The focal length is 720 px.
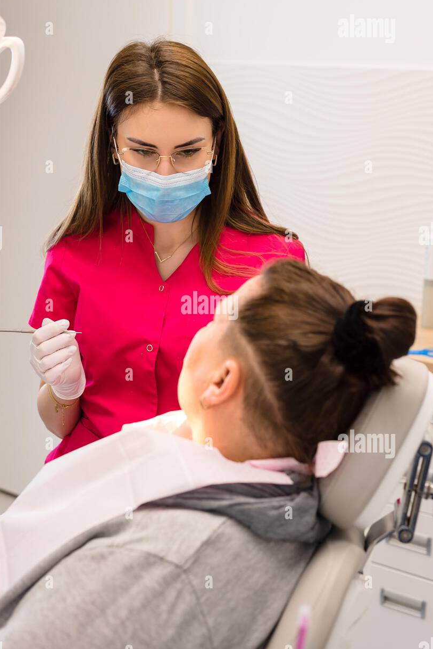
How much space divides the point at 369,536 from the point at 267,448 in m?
0.20

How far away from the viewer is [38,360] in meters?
1.46

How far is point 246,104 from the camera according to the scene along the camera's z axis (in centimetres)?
248

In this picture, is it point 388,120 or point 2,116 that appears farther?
point 2,116

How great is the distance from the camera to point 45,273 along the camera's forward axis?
1653 mm

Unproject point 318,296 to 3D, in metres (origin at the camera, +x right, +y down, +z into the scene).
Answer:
(0.14, -0.04, 1.00)

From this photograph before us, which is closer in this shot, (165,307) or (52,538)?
(52,538)

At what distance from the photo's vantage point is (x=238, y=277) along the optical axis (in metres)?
1.56

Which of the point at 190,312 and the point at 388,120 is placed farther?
the point at 388,120

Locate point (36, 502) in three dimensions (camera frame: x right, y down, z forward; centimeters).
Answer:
(-29, 29, 115)

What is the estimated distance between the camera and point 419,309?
2.37m

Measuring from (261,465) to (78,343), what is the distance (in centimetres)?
71

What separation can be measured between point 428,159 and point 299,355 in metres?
1.51

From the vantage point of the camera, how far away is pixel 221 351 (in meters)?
1.05

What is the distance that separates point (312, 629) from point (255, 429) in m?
0.28

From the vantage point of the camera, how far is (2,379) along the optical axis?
123 inches

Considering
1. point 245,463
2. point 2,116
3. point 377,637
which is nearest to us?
point 245,463

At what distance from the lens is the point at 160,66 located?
1.46 meters

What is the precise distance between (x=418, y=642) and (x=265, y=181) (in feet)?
5.03

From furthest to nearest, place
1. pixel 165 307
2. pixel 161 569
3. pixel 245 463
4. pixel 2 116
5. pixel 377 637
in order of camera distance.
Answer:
pixel 2 116, pixel 377 637, pixel 165 307, pixel 245 463, pixel 161 569

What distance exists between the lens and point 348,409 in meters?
0.98

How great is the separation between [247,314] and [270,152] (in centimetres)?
157

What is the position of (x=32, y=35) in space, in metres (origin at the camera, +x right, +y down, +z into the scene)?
(-0.72, -1.13, 2.81)
